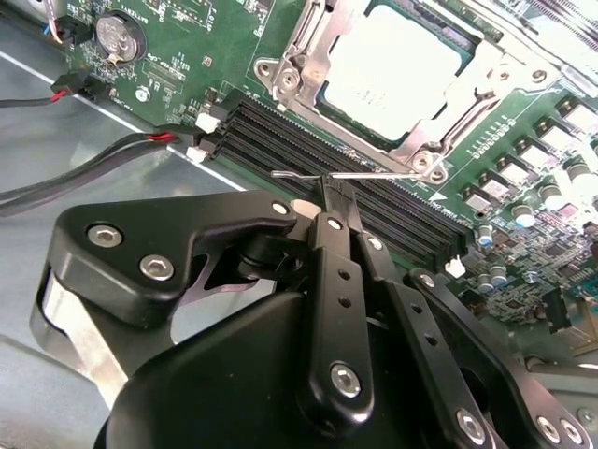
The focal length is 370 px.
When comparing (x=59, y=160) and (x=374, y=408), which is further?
(x=59, y=160)

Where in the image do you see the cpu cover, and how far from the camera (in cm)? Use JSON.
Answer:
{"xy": [424, 130], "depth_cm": 15.5}

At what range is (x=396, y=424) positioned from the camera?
0.228 ft

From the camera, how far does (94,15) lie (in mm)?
169

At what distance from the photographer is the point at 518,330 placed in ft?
0.75

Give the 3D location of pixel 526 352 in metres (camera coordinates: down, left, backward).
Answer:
(0.077, -0.135, -0.217)

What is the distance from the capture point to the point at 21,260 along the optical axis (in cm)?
13.7

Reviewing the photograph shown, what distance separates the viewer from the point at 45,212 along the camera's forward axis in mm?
151

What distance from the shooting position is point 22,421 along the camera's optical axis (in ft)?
0.36

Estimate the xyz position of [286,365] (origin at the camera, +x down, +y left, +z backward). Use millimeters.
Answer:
(27, 2, -71)

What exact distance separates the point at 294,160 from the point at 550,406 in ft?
0.47

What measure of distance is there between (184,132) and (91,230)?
113mm

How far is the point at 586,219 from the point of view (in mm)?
170

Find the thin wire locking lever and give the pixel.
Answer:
(350, 175)

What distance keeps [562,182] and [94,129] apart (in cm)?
22.4

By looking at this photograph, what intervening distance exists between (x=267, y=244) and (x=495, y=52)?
0.346 feet

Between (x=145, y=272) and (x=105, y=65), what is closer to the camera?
(x=145, y=272)

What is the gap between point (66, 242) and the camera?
69 millimetres

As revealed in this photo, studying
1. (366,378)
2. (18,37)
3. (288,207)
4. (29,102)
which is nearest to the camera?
(366,378)
